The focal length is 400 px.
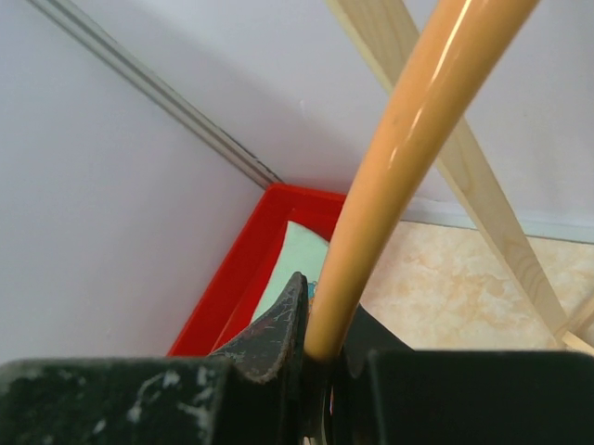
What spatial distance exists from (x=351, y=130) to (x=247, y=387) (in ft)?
1.863

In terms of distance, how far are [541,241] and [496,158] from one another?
5.37 inches

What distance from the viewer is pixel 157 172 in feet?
2.432

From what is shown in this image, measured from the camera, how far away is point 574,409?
2.9 cm

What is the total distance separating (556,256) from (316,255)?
377 mm

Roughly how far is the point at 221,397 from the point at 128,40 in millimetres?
717

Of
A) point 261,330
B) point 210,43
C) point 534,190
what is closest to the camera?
point 261,330

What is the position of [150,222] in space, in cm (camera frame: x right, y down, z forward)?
(-26.0, 0.1, 74.4)

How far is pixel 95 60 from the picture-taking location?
658 millimetres

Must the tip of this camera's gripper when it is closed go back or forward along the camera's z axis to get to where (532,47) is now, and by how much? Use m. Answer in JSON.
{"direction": "forward", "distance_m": 0.175}

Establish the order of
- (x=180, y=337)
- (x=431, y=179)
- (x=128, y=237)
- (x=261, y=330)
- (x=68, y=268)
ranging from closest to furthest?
(x=261, y=330)
(x=431, y=179)
(x=68, y=268)
(x=128, y=237)
(x=180, y=337)

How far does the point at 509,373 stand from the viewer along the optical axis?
0.032 m

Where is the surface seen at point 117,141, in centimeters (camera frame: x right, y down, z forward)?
(-29.6, -13.5, 69.3)

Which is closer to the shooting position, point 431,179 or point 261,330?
point 261,330

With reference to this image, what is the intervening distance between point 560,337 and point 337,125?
39.0 cm

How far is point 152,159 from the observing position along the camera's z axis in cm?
73.4

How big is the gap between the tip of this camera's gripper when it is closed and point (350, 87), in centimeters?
39.8

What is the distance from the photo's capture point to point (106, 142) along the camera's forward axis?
682 millimetres

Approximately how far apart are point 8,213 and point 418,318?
611 mm

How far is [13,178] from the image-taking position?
2.010 feet

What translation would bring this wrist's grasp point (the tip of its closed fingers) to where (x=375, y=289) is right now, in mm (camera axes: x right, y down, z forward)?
(118, 88, 494)

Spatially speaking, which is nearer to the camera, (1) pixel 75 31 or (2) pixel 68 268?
(1) pixel 75 31

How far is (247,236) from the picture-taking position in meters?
0.832

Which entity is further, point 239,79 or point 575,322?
point 239,79

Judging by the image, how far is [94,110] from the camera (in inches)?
26.25

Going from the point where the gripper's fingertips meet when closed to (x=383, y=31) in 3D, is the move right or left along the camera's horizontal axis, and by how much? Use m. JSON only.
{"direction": "right", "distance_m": 0.026}

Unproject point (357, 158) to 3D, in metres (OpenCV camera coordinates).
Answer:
(0.099, -0.104, 0.641)
